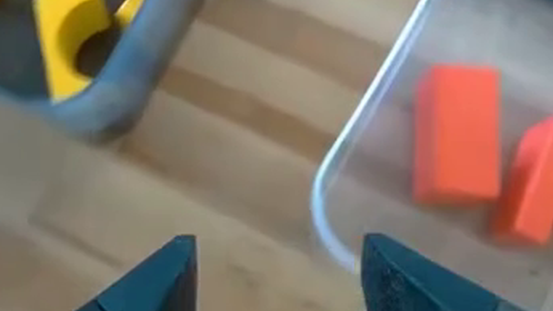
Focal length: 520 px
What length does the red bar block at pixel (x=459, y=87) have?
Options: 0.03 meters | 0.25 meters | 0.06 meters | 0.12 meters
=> 0.06 meters
